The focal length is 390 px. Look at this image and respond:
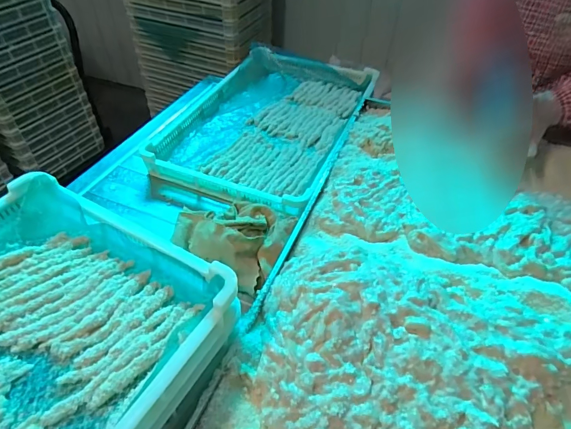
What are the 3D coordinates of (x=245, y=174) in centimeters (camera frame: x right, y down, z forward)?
(-8.6, -8.6, 84.8)

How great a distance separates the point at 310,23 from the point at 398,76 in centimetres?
55.7

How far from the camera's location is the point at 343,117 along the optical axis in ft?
3.364

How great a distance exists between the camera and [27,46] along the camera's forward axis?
146.0 cm

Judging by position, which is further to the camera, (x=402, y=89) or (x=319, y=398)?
(x=402, y=89)

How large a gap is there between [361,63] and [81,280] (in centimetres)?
194.8

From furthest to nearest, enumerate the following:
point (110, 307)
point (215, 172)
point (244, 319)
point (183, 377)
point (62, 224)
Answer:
point (215, 172) > point (62, 224) > point (244, 319) > point (110, 307) > point (183, 377)

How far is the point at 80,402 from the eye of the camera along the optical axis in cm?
40.7

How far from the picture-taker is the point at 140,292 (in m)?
0.498

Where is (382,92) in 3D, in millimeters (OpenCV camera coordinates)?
(526, -658, 2112)

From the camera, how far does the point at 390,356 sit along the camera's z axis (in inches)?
18.99

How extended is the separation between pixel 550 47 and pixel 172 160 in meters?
0.833

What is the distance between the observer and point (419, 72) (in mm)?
1962

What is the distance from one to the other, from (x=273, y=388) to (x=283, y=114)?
71.6cm

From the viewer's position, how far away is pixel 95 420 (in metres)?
0.400

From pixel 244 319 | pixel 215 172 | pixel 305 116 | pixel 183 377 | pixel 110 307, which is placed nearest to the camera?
pixel 183 377

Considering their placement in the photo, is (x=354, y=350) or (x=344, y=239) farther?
(x=344, y=239)

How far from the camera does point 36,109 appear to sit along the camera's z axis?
1654 millimetres

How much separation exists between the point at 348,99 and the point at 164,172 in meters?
0.548

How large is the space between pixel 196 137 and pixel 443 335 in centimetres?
71.4

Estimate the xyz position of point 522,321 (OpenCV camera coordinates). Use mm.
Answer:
(302, 136, 497)

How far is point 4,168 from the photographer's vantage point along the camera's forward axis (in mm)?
1623

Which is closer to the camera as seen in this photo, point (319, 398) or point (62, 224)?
point (319, 398)
